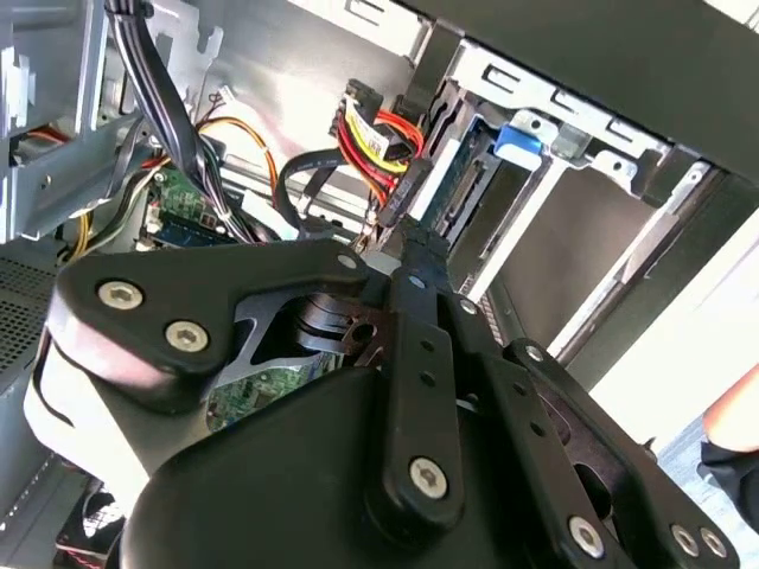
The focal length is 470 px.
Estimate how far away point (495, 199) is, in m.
0.185
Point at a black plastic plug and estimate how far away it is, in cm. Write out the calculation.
Position in the image: (400, 199)
Edge pixels: (382, 227), (425, 158)
Apparent size = √((425 − 382)² + (227 − 158)²) = 81 px
Real size ≈ 2.6 cm
Depth = focal length × real size / apparent size = 470 × 2.6 / 81 = 15.1 cm
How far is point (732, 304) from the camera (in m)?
0.392
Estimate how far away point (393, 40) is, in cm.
14.2
